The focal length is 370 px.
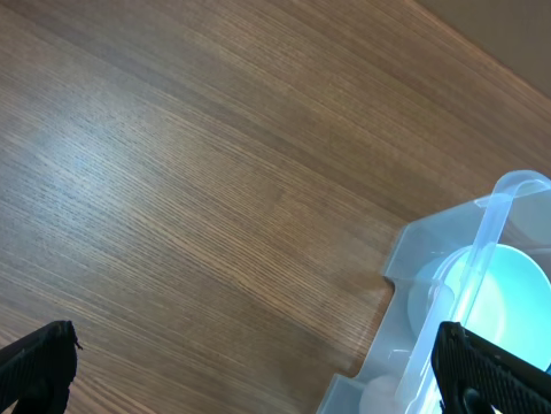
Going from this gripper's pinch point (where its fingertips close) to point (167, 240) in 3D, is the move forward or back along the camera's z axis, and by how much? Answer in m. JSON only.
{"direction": "forward", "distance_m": 0.228}

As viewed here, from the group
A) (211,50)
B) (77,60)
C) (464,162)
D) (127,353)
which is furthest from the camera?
(464,162)

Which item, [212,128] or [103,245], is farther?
[212,128]

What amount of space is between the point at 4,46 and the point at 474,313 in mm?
497

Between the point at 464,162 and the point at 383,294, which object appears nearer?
the point at 383,294

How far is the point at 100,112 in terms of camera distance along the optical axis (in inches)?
12.79

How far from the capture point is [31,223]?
0.297 meters

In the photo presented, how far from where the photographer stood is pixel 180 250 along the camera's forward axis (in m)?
0.324

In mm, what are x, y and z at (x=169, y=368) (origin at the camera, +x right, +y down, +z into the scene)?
(-90, 136, 307)

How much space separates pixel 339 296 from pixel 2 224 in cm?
29.8

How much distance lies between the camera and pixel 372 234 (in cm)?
37.5

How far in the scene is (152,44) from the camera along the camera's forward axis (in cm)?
34.7

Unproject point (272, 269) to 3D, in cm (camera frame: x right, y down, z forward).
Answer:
(-0.3, 5.7, 34.3)

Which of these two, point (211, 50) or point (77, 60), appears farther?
point (211, 50)

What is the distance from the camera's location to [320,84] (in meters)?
0.386

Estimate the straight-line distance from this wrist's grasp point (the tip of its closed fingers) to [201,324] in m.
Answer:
0.242

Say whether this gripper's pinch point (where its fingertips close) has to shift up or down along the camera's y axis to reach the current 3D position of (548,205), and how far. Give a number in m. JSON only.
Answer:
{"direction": "up", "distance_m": 0.035}

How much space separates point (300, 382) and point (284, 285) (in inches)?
3.40

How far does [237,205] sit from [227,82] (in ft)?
0.397

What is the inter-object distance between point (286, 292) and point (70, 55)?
0.953 ft

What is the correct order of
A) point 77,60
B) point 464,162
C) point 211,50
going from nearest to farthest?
1. point 77,60
2. point 211,50
3. point 464,162

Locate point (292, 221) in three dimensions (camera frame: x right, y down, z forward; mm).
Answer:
(15, 14, 356)

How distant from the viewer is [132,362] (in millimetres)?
301

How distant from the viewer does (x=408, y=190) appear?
1.290ft

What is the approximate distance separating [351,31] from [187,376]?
1.248 ft

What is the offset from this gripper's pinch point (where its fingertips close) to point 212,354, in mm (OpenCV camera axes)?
(-49, 93, 223)

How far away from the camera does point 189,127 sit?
344mm
